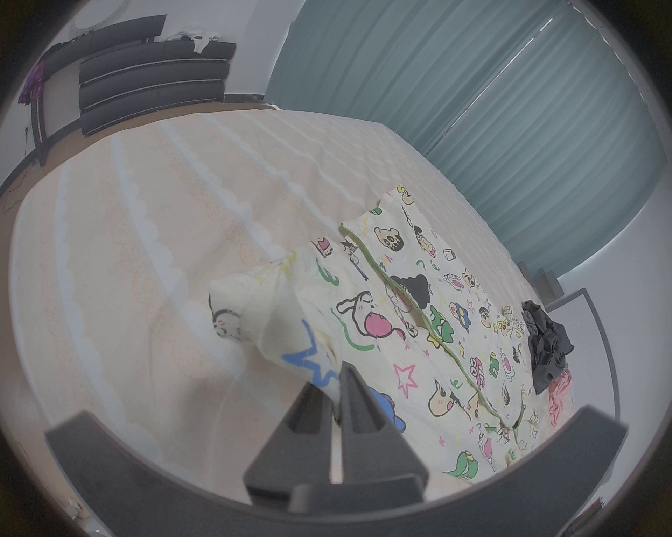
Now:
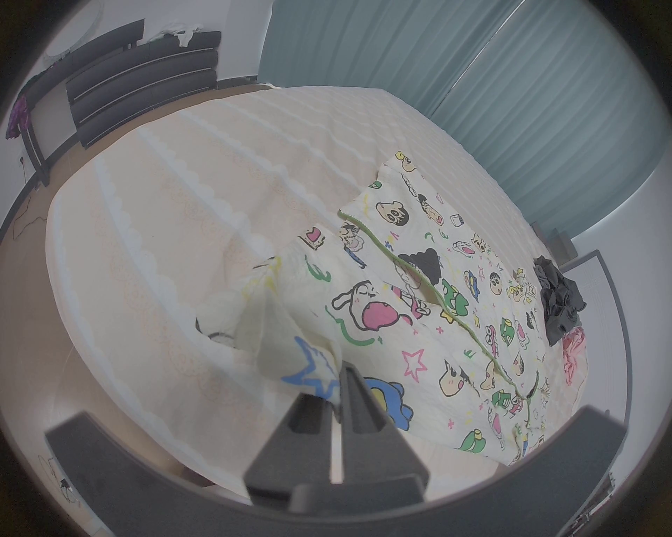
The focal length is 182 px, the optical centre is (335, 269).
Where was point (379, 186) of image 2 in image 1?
[379, 212]
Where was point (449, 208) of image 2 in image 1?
[443, 243]
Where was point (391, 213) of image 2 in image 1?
[387, 238]
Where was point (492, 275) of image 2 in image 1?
[482, 309]
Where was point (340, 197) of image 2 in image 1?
[339, 216]
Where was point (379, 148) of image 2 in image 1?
[381, 177]
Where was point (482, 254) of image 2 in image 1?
[471, 289]
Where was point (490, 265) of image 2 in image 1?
[478, 300]
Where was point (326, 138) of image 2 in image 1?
[332, 160]
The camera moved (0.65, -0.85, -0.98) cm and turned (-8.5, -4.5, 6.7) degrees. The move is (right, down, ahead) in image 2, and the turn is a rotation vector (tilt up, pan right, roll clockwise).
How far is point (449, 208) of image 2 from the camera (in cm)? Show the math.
Same point in image 1: (443, 243)
Lens distortion: too large to triangulate
Depth by eye: about 30.5 cm
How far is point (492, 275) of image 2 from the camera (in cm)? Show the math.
Same point in image 1: (482, 309)
Lens distortion: too large to triangulate
Depth by eye: about 27.5 cm
